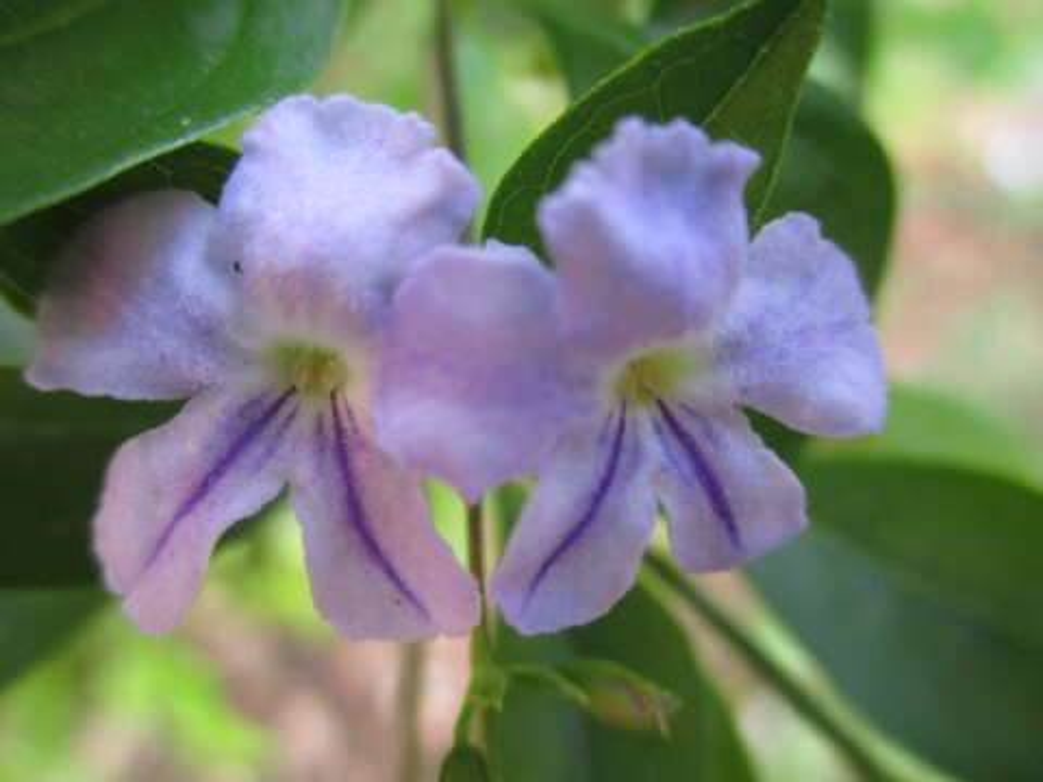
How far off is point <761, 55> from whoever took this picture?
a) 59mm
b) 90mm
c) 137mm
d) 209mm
a
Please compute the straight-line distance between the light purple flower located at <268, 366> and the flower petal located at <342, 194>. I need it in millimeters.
6mm
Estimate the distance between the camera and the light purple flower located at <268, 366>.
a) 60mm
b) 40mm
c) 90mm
a
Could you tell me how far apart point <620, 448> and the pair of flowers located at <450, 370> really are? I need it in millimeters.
6mm
